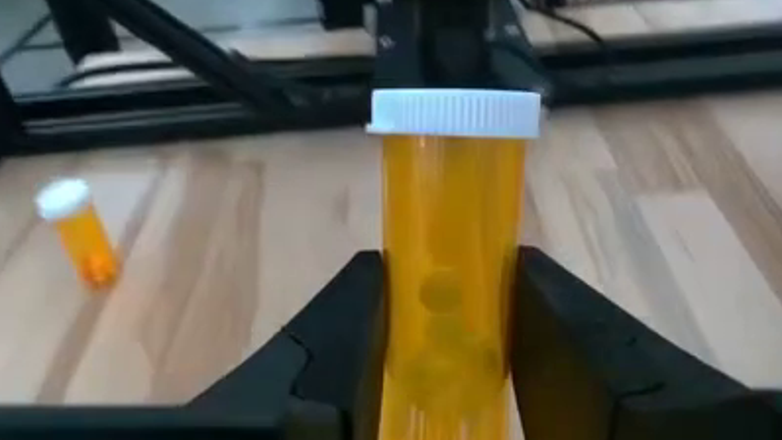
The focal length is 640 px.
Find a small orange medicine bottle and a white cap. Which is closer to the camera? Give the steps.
Small orange medicine bottle: at (63, 199), depth ≈ 34.1 cm
White cap: at (413, 110), depth ≈ 9.6 cm
Depths: 9.6 < 34.1
Closer: white cap
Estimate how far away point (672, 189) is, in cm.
38.6
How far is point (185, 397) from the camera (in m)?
0.302
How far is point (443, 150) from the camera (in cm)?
9.5
